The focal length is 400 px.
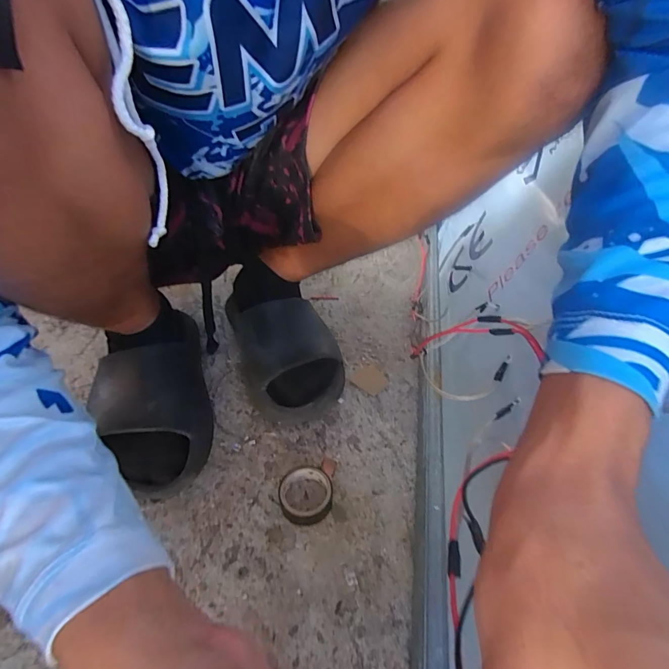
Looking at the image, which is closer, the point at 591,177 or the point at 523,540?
the point at 523,540

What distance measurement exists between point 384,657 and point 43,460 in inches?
10.95

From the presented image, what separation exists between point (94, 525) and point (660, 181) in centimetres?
28.2

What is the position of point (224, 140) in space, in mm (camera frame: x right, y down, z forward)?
(-79, -139, 289)

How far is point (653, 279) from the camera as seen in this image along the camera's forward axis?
0.155m

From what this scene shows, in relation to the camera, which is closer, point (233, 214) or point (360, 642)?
point (360, 642)

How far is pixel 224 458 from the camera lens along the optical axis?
42.8 cm

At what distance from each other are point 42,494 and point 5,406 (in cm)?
6.1

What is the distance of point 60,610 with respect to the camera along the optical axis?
0.143m

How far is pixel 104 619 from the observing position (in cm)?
14.2

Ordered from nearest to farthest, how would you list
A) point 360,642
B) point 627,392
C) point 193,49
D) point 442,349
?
point 627,392 → point 193,49 → point 360,642 → point 442,349

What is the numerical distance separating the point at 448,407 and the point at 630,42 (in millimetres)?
332

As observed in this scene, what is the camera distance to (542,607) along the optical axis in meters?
0.109

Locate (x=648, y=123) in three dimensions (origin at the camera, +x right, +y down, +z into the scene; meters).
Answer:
(0.141, -0.095, 0.181)

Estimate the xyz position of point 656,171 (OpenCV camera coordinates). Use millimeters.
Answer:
(138, -70, 173)

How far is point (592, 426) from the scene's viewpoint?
14.0 centimetres

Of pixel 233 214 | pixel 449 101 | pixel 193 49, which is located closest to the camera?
pixel 193 49

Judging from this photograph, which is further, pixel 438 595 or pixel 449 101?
pixel 438 595

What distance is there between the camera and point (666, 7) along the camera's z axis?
0.180 m

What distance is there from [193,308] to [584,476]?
0.582 metres

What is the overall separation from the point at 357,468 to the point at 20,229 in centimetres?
34.5

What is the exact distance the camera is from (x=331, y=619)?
320 mm

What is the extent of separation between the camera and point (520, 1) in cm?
20.8
